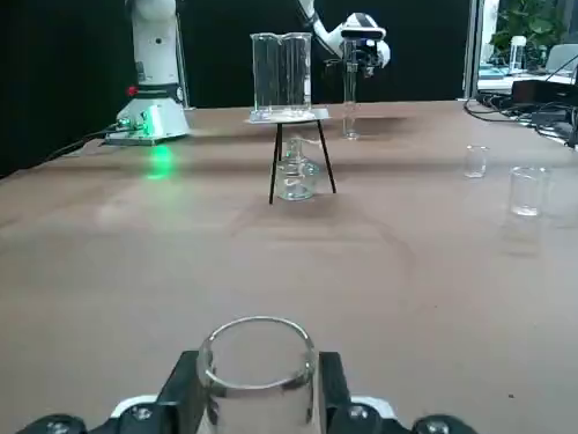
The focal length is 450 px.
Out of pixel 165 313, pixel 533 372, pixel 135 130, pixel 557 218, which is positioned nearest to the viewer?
pixel 533 372

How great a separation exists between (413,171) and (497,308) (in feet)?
1.54

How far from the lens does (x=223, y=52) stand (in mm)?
1812

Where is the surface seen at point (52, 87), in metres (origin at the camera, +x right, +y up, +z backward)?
(-0.582, 0.319, -1.091)

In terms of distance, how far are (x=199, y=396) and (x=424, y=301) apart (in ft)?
1.07

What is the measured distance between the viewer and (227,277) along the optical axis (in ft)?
1.59

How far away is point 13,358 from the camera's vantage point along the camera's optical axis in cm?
36.8

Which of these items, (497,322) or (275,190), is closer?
(497,322)

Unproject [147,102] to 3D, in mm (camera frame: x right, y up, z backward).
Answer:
(-377, 305, -1186)

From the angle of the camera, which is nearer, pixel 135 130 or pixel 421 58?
pixel 135 130

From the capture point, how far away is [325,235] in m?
0.58

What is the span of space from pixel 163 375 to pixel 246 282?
149 mm

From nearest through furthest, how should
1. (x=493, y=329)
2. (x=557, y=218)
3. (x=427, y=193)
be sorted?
(x=493, y=329) → (x=557, y=218) → (x=427, y=193)

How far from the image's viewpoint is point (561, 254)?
0.50 metres

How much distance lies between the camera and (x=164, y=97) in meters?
1.20

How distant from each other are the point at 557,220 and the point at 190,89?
1.60m

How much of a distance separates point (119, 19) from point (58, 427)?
1493 mm

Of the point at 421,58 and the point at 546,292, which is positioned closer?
the point at 546,292

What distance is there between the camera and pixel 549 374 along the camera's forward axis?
323mm

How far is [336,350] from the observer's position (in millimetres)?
361

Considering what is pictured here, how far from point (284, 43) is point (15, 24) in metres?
0.70

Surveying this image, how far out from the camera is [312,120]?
652 millimetres

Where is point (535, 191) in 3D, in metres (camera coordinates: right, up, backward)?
(0.337, 0.035, -0.609)
